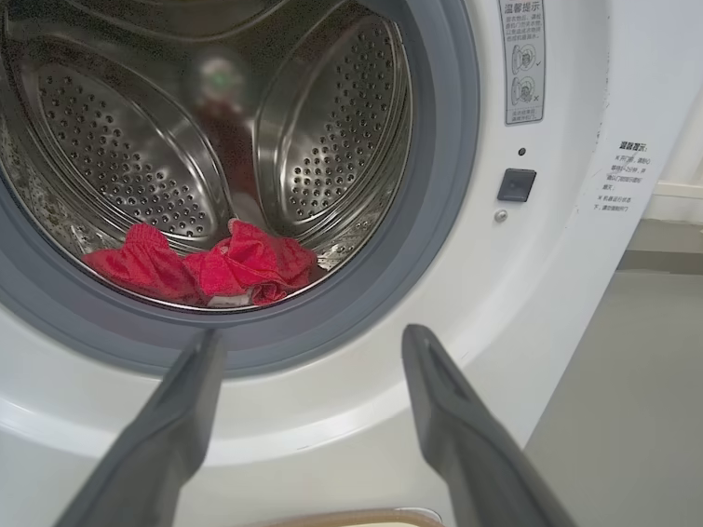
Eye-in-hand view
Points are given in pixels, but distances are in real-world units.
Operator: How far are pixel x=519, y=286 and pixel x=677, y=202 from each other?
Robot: approx. 1.341 meters
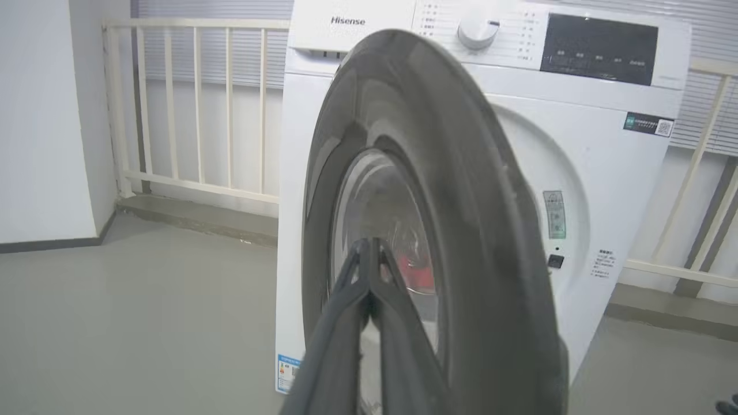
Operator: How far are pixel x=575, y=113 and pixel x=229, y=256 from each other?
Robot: approx. 1.241 meters
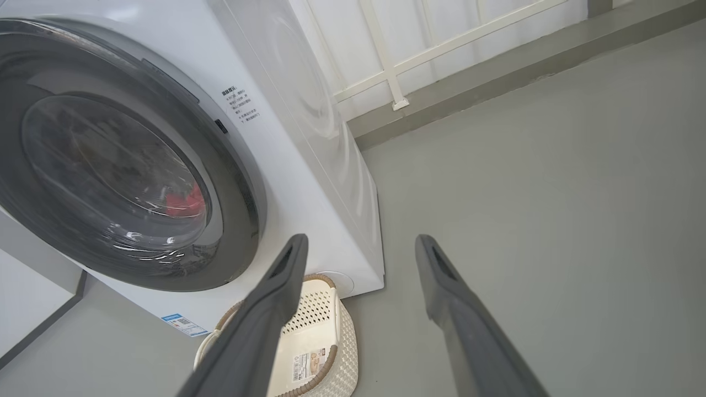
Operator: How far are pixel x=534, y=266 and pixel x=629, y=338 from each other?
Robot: approx. 0.165 meters
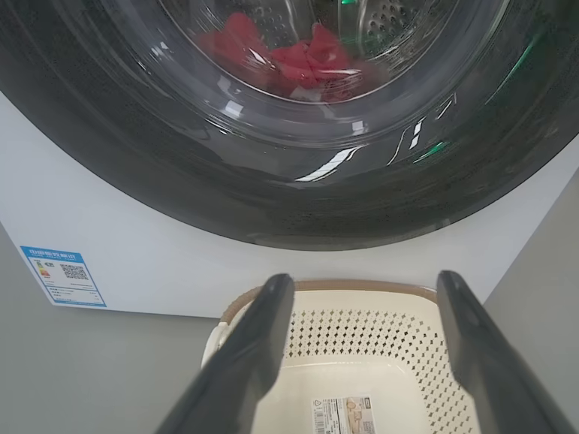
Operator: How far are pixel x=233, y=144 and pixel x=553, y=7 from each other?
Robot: approx. 0.268 meters
